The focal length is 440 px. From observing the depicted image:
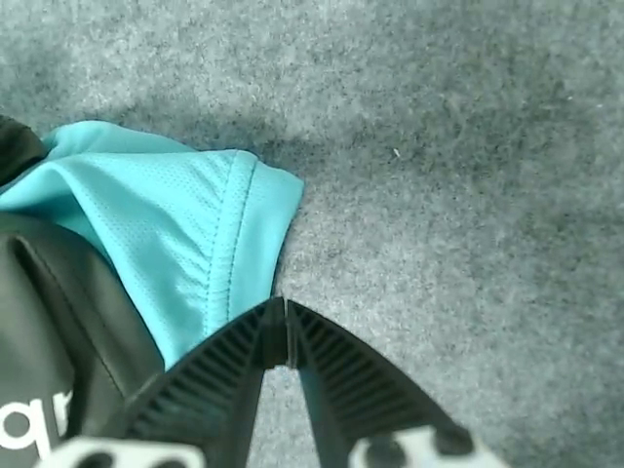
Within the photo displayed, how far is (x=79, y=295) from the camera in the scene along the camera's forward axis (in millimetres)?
136

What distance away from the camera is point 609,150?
0.165m

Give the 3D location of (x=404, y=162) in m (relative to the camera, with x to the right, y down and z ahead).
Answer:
(0.037, -0.029, 0.172)

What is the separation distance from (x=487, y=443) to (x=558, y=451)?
1.19 inches

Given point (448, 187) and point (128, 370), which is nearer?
point (128, 370)

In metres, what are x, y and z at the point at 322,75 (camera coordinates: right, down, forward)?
(0.005, -0.061, 0.169)

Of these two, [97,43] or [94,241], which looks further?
[97,43]

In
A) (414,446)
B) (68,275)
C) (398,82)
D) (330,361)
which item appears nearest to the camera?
(414,446)

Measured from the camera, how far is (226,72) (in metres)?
0.171

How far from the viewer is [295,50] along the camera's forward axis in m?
0.168

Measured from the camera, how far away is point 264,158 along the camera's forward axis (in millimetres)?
176

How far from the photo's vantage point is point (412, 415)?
0.268 feet

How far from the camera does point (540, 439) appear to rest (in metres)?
0.190

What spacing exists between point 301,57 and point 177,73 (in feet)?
0.162

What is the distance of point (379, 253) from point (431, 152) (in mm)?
45

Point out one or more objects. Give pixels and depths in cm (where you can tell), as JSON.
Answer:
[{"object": "teal mesh shirt", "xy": [184, 244]}, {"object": "grey felt-like bench", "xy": [467, 195], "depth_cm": 17.3}]

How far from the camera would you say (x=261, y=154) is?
0.578ft

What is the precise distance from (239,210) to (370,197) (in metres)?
0.057
